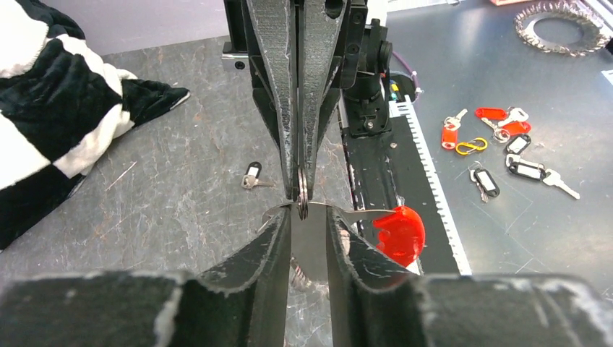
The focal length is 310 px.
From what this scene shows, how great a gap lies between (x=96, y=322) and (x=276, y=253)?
65 millimetres

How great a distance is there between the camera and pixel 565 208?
422 mm

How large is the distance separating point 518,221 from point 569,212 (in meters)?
0.070

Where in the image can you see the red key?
(397,234)

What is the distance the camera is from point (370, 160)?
0.501 meters

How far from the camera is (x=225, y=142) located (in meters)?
0.557

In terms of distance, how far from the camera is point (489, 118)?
0.515 m

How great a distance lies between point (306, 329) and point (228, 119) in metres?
0.388

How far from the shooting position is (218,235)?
461 millimetres

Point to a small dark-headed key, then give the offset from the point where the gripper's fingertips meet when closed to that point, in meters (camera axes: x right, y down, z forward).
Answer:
(251, 176), offset (-0.096, -0.015, 0.358)

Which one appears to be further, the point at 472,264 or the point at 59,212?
the point at 59,212

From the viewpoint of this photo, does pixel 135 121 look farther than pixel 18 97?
Yes

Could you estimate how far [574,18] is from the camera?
62.6 centimetres

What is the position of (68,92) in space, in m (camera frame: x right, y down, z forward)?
(-0.376, -0.127, 0.478)

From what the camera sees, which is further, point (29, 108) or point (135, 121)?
point (135, 121)

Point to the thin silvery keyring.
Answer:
(301, 199)

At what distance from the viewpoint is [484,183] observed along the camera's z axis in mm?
449

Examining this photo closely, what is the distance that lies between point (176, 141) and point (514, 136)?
574mm

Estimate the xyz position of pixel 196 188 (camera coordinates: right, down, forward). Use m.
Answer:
(-0.188, 0.022, 0.510)

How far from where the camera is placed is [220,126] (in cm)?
57.8
